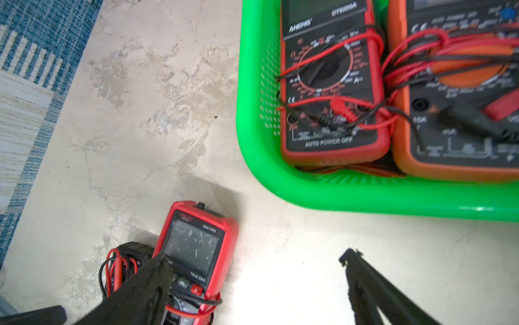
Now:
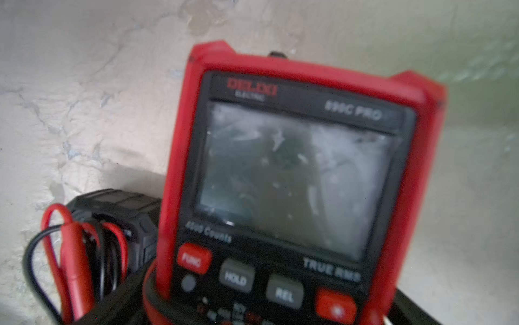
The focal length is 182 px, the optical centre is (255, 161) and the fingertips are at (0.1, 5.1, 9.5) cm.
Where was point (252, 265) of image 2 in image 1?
[176, 273]
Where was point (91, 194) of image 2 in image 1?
[125, 244]
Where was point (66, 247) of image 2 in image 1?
[115, 267]
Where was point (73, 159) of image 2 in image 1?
[118, 224]
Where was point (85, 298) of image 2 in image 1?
[118, 286]
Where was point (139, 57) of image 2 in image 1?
[156, 181]
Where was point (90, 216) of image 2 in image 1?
[124, 254]
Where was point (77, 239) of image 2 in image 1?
[120, 264]
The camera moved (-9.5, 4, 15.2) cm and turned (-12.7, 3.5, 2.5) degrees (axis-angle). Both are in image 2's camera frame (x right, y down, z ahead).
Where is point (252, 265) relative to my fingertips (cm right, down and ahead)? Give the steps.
In image 1: (176, 273)
Lens distortion: small
With the camera's turn undone = (176, 273) rotated by (12.7, -3.5, -2.5) degrees = (175, 229)
Shift in x = 175 - 252 = -77 px
Pixels from centre = 175 - 255 = -80 px
Depth = (focal length * move right - pixels from centre * move ahead) / shift = (182 * (-9.5) - (-80) * 15.2) / (-77) = (-1729 - (-1216)) / (-77) = -513 / (-77) = 6.7 cm
Right of the camera ≈ -0.1 cm
Down from the camera ≈ 3.5 cm
From the fingertips = (right, down, depth) - fingertips = (-0.1, 3.5, 6.7) - (0.1, 5.1, 9.5) = (-0.2, -1.6, -2.8) cm
Between the fingers? no
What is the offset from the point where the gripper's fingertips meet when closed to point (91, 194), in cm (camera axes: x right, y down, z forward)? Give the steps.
In image 1: (125, 244)
Lens distortion: small
With the camera's turn undone = (125, 244) rotated by (12.7, -3.5, -2.5) degrees = (121, 207)
Shift in x = 121 - 91 = 30 px
Pixels from centre = 121 - 255 = -134 px
Depth = (focal length * move right - pixels from centre * move ahead) / shift = (182 * (-9.5) - (-134) * 15.2) / 30 = (-1729 - (-2036.8)) / 30 = 307.8 / 30 = 10.3 cm
Right of the camera = (x - centre x) * depth / focal length = (91 - 255) * 10.3 / 182 = -9.3 cm
Down from the camera = (y - centre y) * depth / focal length = (194 - 161) * 10.3 / 182 = 1.9 cm
From the fingertips = (right, down, depth) - fingertips = (-9.3, 1.9, 10.3) - (0.1, 5.1, 9.5) = (-9.4, -3.2, 0.8) cm
Between the fingers? no
